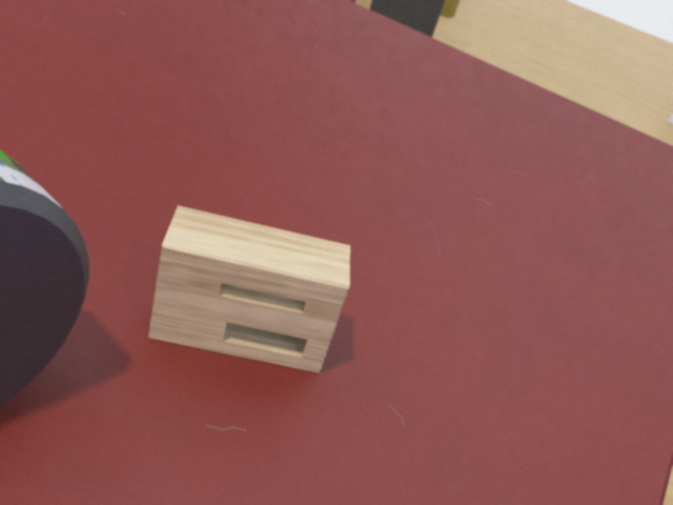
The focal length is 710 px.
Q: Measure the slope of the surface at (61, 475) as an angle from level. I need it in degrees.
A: 0 degrees
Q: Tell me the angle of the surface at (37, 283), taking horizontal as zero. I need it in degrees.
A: 90 degrees
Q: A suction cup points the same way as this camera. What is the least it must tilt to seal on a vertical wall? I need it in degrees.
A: 34 degrees
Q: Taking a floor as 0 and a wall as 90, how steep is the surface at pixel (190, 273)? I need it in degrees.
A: 90 degrees
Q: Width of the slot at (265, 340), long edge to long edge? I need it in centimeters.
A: 1 cm
